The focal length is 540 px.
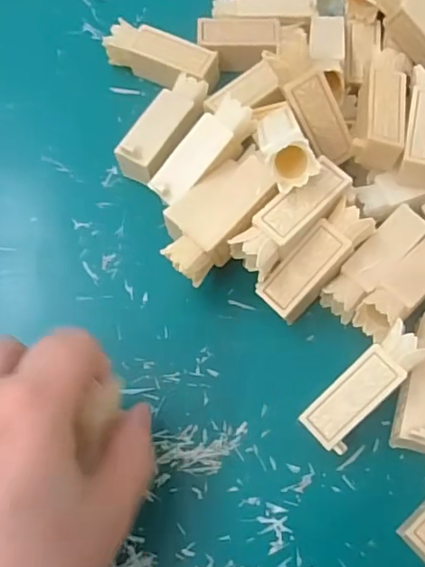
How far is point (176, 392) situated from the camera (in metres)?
0.254

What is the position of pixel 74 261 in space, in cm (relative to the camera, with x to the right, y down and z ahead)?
(-6.7, -0.9, 28.9)

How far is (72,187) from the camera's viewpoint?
0.310m

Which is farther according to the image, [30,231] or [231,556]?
[30,231]

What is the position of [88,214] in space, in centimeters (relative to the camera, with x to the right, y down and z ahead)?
(-6.3, -3.4, 30.2)

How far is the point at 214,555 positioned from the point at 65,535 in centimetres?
8.0

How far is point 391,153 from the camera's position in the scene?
261 mm

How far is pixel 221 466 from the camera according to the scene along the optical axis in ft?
0.778

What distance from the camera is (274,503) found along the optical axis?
227mm

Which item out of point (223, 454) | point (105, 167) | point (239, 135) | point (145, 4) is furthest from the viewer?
point (145, 4)

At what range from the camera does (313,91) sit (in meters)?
0.264

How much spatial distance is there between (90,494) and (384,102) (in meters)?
0.220

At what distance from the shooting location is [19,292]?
284 mm

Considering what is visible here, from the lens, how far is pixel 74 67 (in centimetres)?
34.6

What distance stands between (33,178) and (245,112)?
121 millimetres

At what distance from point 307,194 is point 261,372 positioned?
0.086 m

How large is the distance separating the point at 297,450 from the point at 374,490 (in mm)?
39

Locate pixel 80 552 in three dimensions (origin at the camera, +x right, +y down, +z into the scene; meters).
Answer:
(-0.041, 0.085, 0.170)

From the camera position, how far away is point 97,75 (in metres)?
0.342

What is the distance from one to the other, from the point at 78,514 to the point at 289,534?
0.317 ft

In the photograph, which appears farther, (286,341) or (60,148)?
(60,148)

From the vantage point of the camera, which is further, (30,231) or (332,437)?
(30,231)

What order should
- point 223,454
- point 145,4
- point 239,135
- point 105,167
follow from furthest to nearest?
point 145,4
point 105,167
point 239,135
point 223,454
